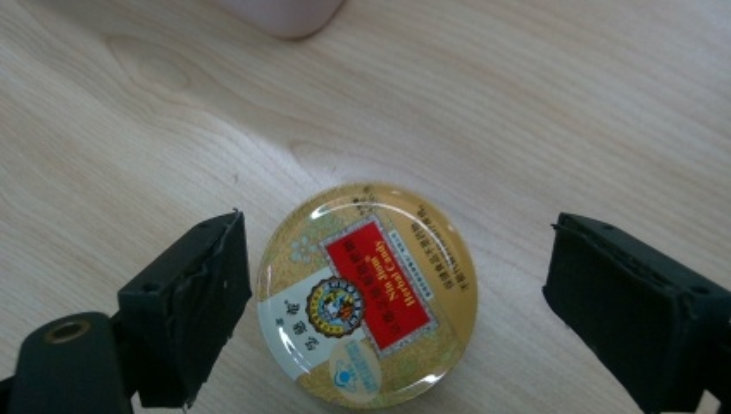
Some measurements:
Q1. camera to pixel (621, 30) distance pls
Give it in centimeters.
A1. 17.8 cm.

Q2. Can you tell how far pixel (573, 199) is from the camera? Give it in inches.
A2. 6.1 in.

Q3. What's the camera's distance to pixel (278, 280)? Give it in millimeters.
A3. 116 mm.

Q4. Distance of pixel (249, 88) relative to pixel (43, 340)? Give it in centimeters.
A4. 12.7 cm.

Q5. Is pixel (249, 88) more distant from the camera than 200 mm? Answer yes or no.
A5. No.

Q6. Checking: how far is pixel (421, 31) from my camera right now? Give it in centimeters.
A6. 17.3 cm.

